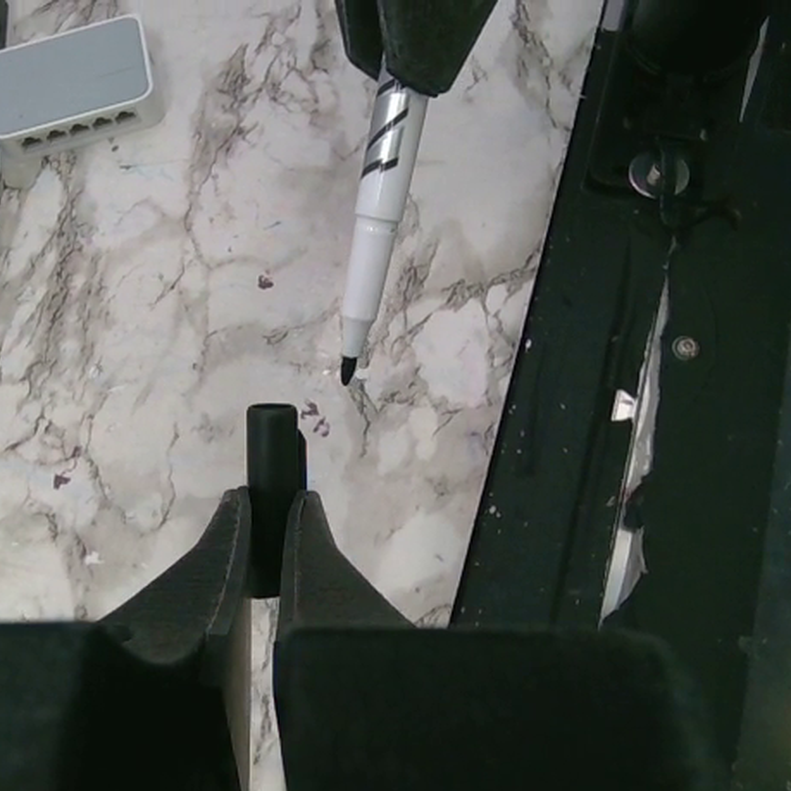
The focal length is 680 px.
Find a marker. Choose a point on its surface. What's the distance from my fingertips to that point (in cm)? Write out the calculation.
Where the fingertips would meet: at (276, 507), depth: about 14.9 cm
Marker: at (398, 107), depth: about 12.5 cm
Ahead = object depth - fingertip depth = 12.5 - 14.9 = -2.4 cm
Right of the fingertips: about 2.4 cm
Down from the fingertips: about -7.7 cm
Distance = sqrt(ahead^2 + right^2 + down^2) = sqrt((-2.4)^2 + 2.4^2 + (-7.7)^2) = 8.4 cm
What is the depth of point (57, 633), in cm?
3.5
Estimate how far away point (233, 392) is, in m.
0.356
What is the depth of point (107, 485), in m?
0.349
